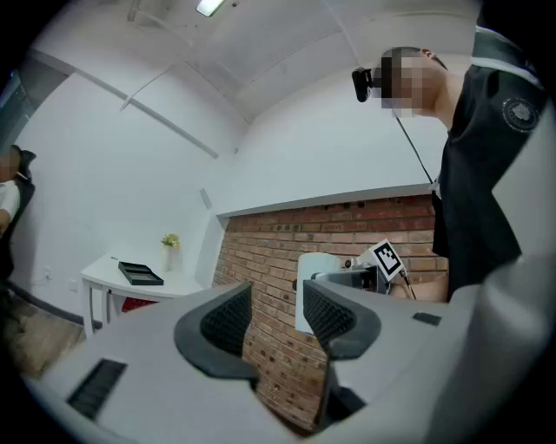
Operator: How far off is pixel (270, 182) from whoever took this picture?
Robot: 34.3 inches.
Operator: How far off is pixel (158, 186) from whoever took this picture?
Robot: 37.4 inches.
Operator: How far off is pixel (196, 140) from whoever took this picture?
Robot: 46.2 inches.
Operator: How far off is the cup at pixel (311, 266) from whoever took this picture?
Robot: 7.8 inches.
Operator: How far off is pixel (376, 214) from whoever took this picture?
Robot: 21.1 inches.
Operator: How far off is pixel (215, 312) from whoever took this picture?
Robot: 2.6 inches.
